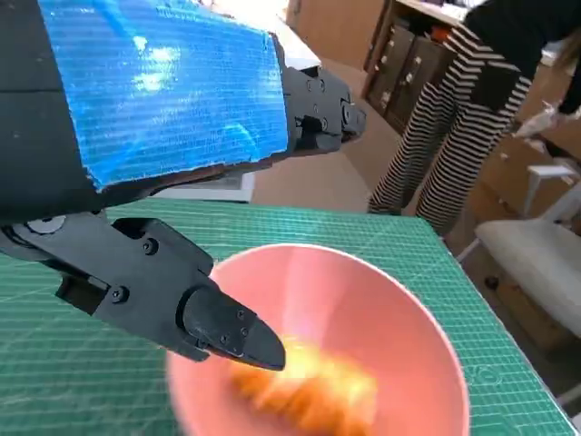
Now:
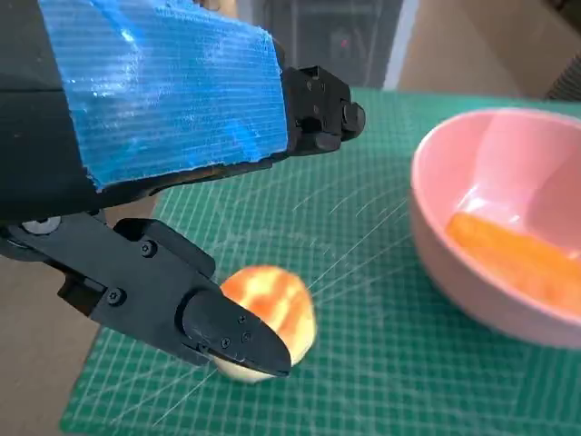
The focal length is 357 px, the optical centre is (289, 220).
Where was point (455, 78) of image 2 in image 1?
[313, 170]
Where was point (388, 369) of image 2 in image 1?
out of view
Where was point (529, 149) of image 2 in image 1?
[326, 278]
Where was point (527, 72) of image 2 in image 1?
[369, 168]
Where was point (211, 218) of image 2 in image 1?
out of view
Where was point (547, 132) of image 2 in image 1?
[337, 264]
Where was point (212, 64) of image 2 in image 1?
moved
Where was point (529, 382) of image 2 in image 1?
out of view
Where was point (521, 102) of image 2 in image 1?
[339, 215]
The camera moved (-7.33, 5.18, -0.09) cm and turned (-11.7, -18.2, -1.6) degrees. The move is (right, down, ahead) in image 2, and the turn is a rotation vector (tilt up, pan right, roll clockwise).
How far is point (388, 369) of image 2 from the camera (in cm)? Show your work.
In image 1: out of view, so can't triangulate
Depth by eye ≈ 25.4 cm
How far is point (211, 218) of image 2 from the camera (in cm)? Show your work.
In image 1: out of view, so can't triangulate
Depth by eye ≈ 33.9 cm
